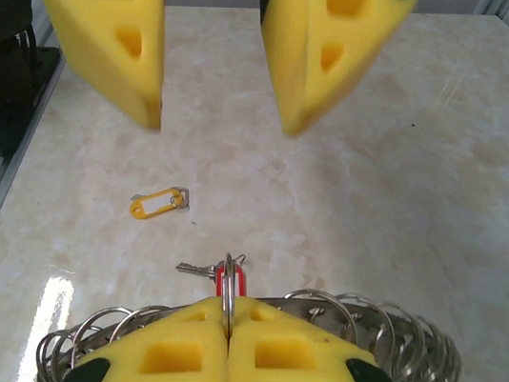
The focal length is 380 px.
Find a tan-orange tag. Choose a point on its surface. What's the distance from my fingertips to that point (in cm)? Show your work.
Where the fingertips would meet: at (230, 319), depth ~ 9.3 cm
Tan-orange tag: at (156, 203), depth ~ 34.6 cm
Ahead = object depth - fingertip depth = 34.6 - 9.3 = 25.3 cm
Right of the fingertips ~ -6.6 cm
Down from the fingertips ~ -1.1 cm
Straight-line distance = sqrt(ahead**2 + right**2 + down**2) = sqrt(25.3**2 + (-6.6)**2 + (-1.1)**2) = 26.2 cm
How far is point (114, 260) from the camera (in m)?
0.310
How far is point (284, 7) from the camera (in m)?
0.099
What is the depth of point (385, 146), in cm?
41.8
